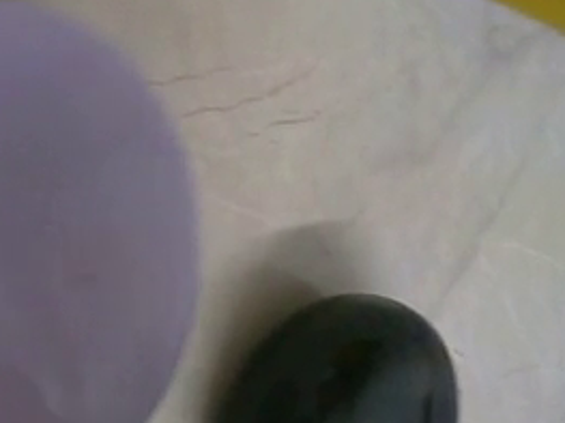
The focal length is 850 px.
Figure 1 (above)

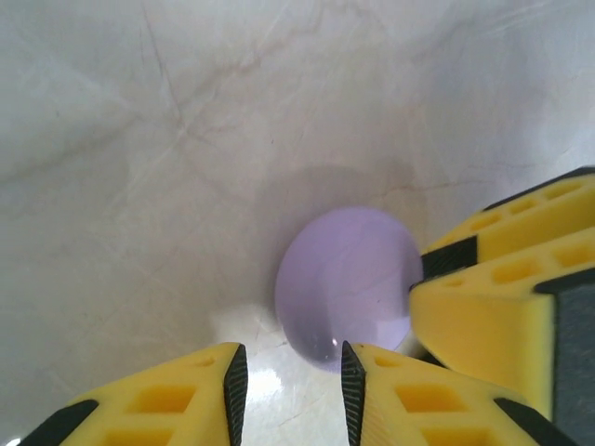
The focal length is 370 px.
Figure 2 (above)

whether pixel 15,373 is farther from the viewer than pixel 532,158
no

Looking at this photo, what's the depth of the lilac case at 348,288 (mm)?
100

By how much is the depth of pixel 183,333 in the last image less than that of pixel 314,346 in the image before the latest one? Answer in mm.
28

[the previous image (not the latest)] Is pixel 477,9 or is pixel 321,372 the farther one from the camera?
pixel 477,9

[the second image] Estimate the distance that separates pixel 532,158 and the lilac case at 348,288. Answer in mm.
138

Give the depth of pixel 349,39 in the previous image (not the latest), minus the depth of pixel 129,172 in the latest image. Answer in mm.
56

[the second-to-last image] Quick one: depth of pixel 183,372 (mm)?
120

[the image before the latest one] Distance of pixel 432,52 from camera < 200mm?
yes

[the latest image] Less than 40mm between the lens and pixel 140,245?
no

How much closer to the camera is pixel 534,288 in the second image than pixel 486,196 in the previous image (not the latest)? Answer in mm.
113

